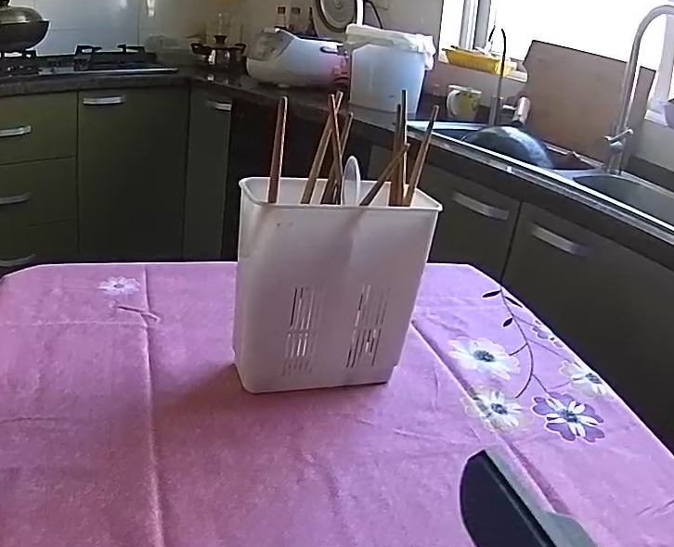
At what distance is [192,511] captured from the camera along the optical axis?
1.037 feet

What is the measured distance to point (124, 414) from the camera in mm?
383

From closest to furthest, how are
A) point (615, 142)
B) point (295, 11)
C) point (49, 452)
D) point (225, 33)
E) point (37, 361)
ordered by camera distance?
point (49, 452) < point (37, 361) < point (615, 142) < point (295, 11) < point (225, 33)

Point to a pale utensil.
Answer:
(352, 180)

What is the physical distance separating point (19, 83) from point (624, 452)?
5.635 feet

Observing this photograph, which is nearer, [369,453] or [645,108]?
[369,453]

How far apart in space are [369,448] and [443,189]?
2.586 feet

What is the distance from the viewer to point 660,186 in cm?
122.6

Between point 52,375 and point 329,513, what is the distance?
0.801ft

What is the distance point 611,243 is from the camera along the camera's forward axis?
845 millimetres

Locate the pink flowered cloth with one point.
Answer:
(231, 527)

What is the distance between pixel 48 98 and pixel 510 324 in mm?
1520

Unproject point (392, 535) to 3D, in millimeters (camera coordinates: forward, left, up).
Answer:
(327, -39, -160)

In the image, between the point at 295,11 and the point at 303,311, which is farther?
the point at 295,11

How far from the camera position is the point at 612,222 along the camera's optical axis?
2.753ft

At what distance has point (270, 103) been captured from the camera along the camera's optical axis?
1493 millimetres

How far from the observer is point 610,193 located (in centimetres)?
117.6

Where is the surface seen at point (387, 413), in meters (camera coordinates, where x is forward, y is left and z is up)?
(0.442, -0.042, -0.109)

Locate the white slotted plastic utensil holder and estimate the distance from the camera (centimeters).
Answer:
(329, 296), 41.4 centimeters

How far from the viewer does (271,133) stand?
5.012 feet
